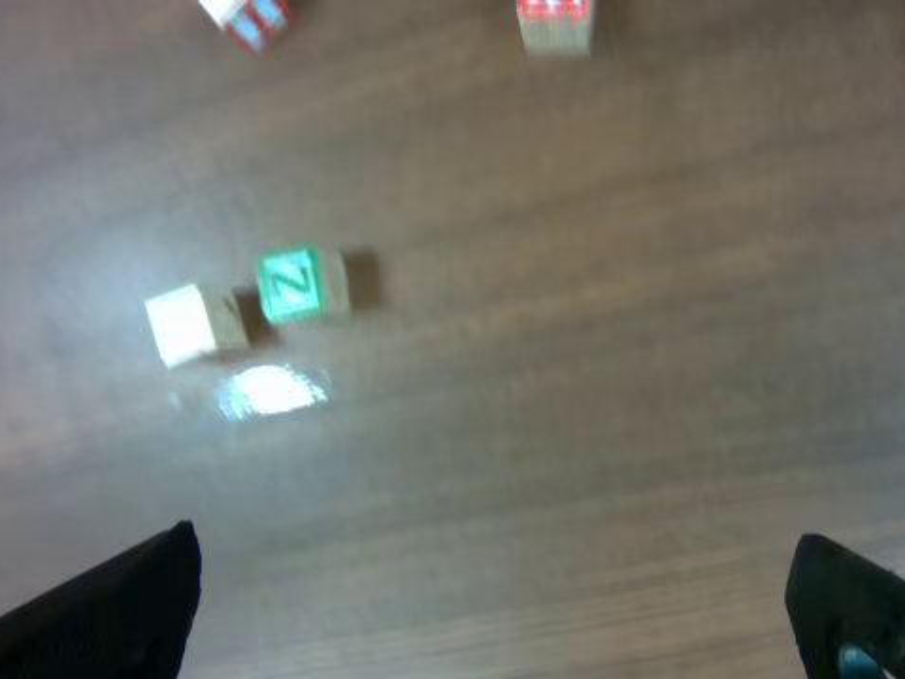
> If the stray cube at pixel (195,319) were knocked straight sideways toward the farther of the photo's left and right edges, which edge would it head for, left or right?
right
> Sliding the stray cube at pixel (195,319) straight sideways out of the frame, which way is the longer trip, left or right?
right
